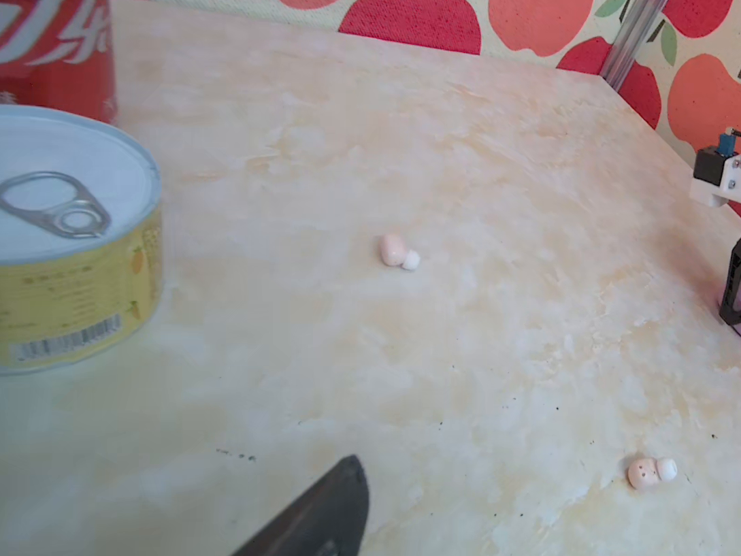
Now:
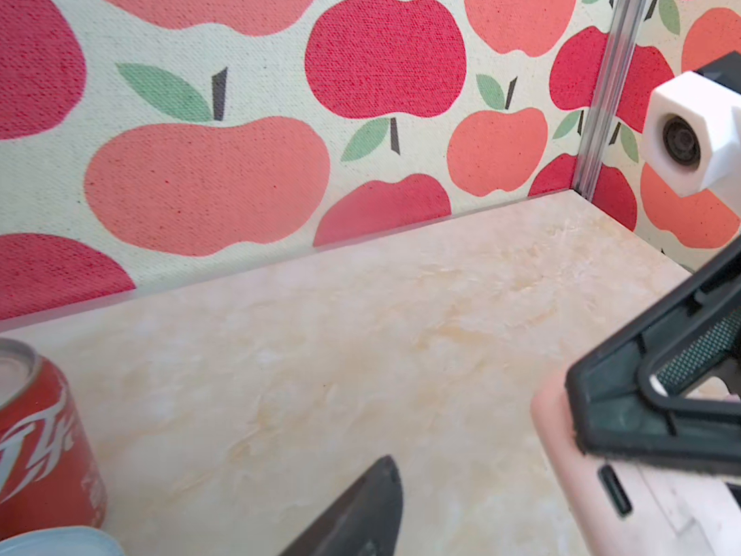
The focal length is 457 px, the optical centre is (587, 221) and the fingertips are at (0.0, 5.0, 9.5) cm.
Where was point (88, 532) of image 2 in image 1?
[118, 134]
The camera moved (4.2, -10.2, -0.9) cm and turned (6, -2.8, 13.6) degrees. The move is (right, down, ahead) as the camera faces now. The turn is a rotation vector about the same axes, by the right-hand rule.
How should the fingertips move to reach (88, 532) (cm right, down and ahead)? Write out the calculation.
Match in image 1: (118, 134)
Lens distortion: small, but non-square pixels can throw off triangulation
Estimated depth ~ 20.6 cm
Right of the camera ~ -22.5 cm
Down from the camera ~ 13.2 cm
Offset = (right, down, depth) - fingertips = (-22.5, 13.2, 20.6) - (0.0, 5.0, 9.5) = (-22.5, 8.2, 11.1) cm
If I closed now, would that point be between the fingertips? no
